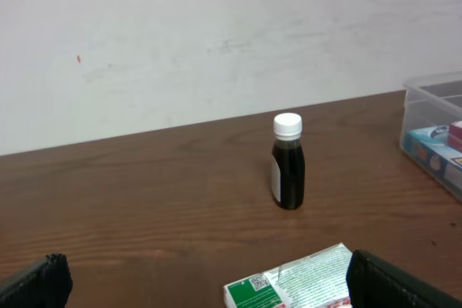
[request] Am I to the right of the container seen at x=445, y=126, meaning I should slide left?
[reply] Nope
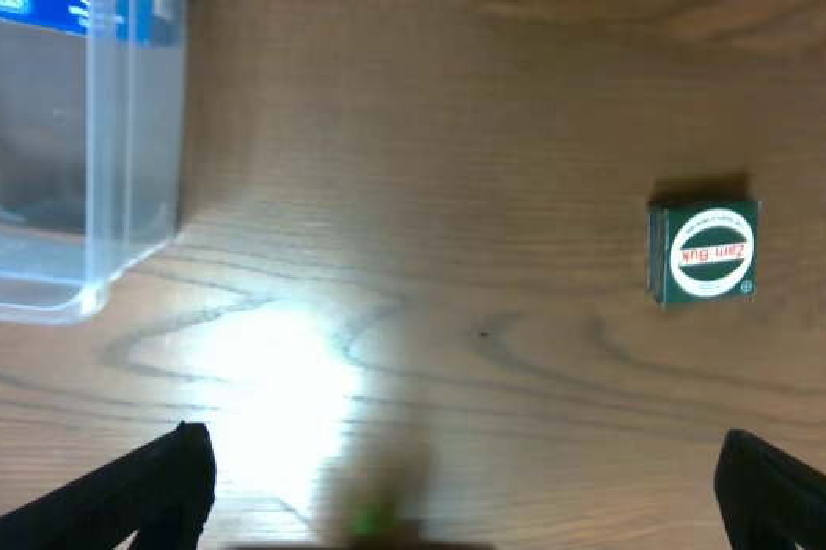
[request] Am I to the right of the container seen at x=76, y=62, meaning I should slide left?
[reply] Yep
